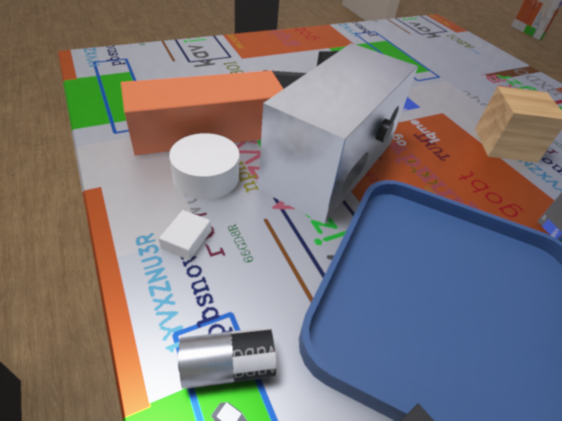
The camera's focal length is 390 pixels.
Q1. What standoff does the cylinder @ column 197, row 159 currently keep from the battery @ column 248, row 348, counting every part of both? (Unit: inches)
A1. 4.9

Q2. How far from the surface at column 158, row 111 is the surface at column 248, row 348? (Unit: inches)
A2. 8.3

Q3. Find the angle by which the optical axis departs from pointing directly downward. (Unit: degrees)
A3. 44

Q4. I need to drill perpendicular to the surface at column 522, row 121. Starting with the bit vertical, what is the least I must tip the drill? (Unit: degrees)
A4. 90

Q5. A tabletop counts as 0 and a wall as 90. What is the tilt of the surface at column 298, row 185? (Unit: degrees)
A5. 90

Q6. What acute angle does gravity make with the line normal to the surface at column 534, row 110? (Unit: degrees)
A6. 0

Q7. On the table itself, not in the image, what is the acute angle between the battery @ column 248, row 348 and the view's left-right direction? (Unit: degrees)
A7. 9

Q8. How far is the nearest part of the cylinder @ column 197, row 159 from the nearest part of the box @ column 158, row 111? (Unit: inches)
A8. 0.5

